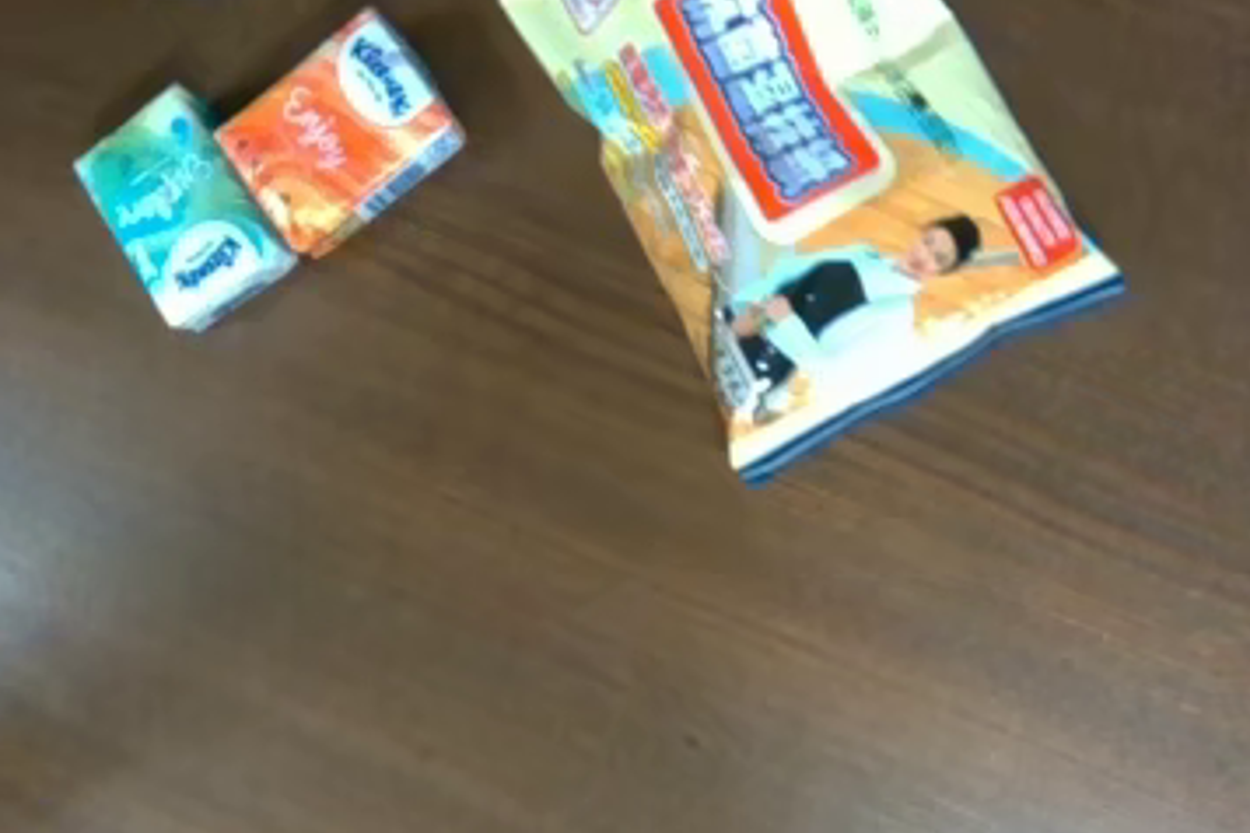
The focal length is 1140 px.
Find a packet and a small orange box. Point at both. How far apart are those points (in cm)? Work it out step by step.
Packet: at (835, 187), depth ~ 37.3 cm
Small orange box: at (344, 131), depth ~ 40.5 cm
Offset across the image ~ 16.9 cm
Depth offset = 40.5 - 37.3 = 3.2 cm
Straight-line distance = sqrt(offset across the image**2 + depth offset**2) = sqrt(16.9**2 + 3.2**2) = 17.2 cm
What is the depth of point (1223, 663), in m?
0.386
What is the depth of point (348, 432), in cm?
44.0
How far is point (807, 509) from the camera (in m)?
0.410
